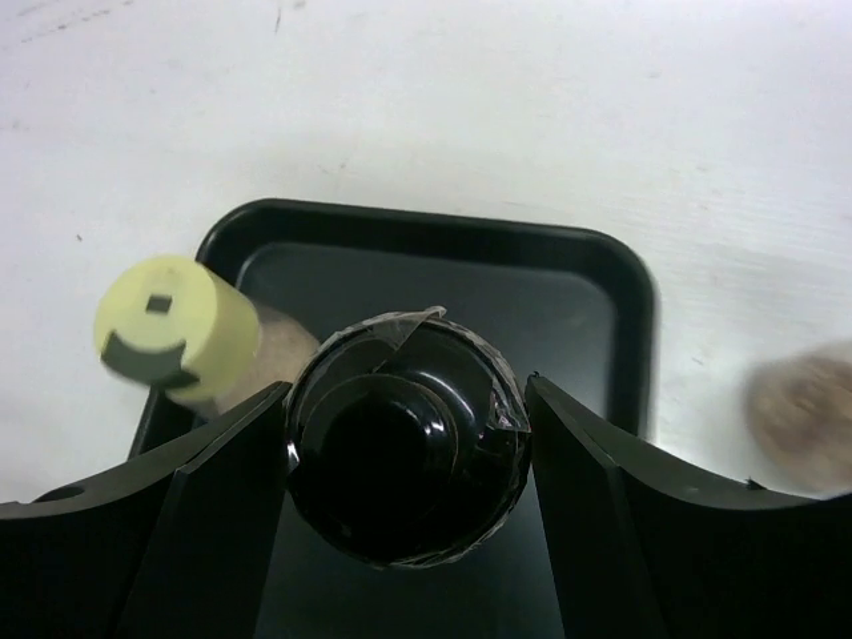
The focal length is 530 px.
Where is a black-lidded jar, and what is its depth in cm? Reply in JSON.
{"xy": [409, 451], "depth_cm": 11.1}
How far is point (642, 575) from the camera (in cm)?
6.7
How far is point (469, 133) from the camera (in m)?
0.316
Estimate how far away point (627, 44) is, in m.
0.323
